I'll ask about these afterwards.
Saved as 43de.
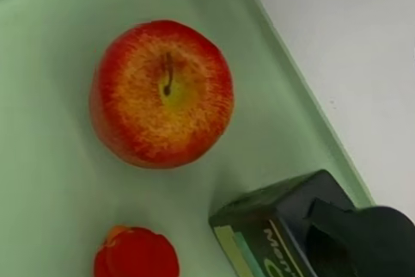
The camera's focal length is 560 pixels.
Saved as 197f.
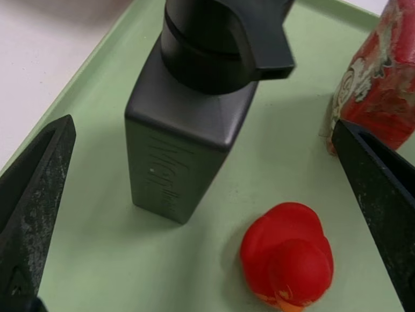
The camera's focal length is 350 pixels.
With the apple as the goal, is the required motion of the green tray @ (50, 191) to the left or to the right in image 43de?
right
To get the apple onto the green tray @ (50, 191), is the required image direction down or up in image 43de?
down
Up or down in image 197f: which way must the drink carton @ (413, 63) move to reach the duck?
down
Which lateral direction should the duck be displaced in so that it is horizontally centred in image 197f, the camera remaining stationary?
left
